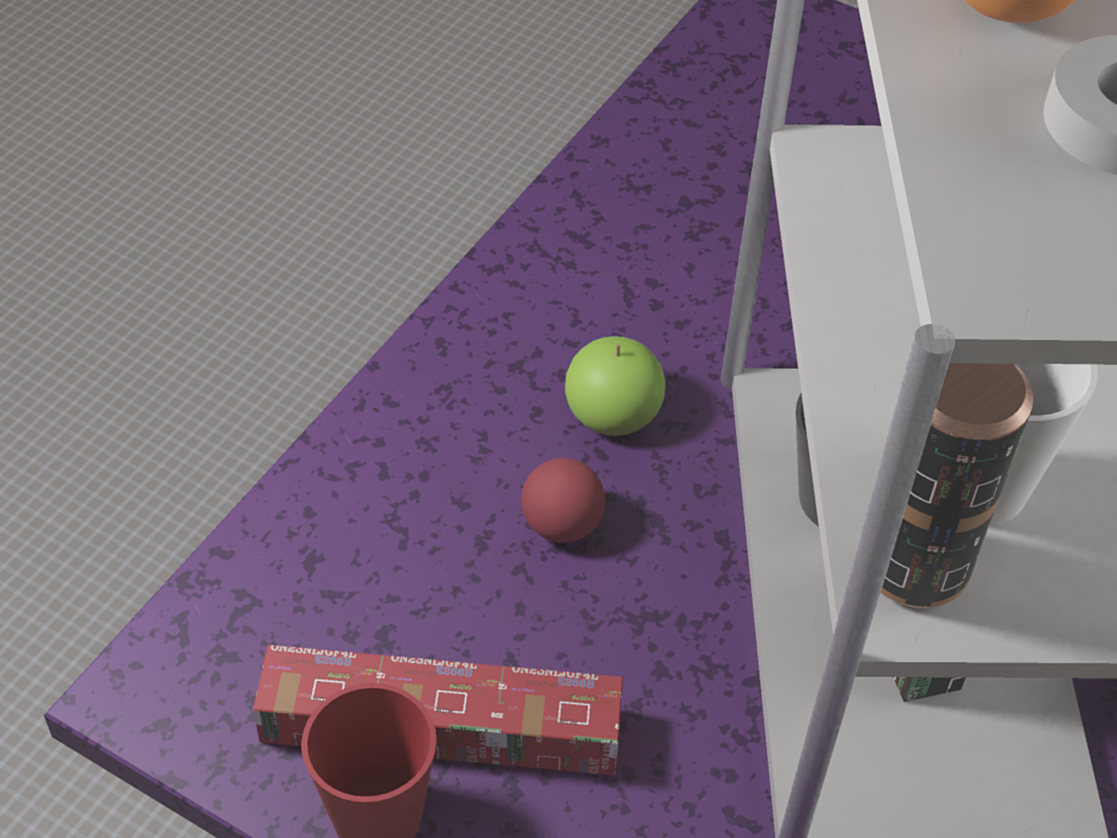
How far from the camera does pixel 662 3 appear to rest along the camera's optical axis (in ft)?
8.88

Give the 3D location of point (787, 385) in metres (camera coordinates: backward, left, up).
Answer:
(-1.204, -0.158, 0.023)

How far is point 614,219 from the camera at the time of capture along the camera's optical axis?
1324 mm

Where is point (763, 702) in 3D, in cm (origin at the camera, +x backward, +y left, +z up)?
(-105.2, -12.4, -17.1)

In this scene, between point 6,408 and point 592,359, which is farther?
point 6,408

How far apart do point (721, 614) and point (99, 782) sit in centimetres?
96.8

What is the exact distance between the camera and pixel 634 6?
269.9cm

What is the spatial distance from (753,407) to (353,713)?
0.37 meters

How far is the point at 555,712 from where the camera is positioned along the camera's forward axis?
100.4 cm

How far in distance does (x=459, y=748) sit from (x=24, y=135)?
1720 millimetres

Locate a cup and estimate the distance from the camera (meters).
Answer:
(370, 760), 1.001 meters

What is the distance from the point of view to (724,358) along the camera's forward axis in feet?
3.95

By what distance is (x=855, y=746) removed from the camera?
102.4cm

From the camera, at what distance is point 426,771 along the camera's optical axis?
928 mm

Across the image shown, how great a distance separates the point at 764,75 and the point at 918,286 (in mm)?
812

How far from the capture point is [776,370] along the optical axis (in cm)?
121.3

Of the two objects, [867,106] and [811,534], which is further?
[867,106]

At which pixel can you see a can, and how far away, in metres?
(958, 482), 0.746 metres

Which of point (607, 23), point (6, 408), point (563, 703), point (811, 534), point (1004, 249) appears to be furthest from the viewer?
point (607, 23)
